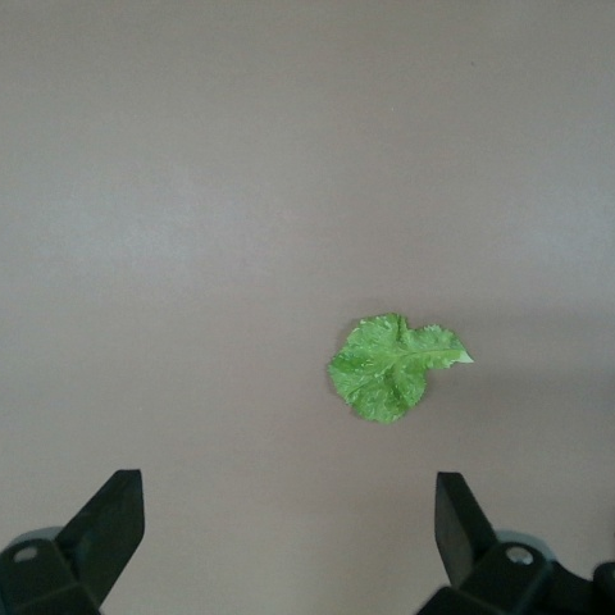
From the hand's current position, the lettuce is to the right.
Only counting the approach direction, the lettuce is forward of the fingertip plane by 43.5 cm.
